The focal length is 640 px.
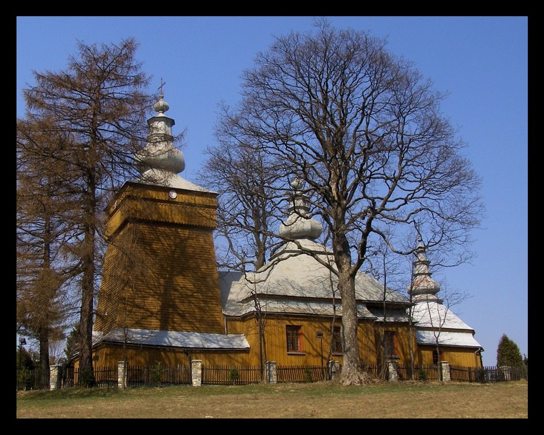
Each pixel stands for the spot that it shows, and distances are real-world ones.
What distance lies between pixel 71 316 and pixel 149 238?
23.4ft

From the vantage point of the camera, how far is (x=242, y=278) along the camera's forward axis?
3316cm

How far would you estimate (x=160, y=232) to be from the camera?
99.7 ft

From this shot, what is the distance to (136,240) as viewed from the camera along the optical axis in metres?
25.4

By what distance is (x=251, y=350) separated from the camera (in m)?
29.2

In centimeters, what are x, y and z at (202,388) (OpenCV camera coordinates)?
(-238, 585, 2192)

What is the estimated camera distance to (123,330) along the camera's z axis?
25.6 meters

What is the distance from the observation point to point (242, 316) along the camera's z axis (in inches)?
1183

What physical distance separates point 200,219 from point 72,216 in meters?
9.85

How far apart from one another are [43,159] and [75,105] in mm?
2542

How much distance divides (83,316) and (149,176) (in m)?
5.97

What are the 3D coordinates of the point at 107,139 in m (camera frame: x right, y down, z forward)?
(-5.97, -2.83, 23.25)

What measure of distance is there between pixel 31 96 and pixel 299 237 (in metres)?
17.3

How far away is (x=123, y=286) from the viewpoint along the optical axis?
87.0 feet

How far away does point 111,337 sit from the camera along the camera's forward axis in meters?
26.5

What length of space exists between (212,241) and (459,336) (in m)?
18.3

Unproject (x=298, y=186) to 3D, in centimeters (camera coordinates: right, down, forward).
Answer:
(106, -124, 2577)

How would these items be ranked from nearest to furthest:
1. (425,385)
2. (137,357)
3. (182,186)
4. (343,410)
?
(343,410), (425,385), (137,357), (182,186)

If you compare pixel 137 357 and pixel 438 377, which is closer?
pixel 137 357

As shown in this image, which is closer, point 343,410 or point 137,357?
point 343,410

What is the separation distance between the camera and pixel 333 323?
29.1 meters

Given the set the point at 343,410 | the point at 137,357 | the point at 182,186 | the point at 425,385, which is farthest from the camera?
the point at 182,186

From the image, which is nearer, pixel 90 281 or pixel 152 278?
pixel 90 281
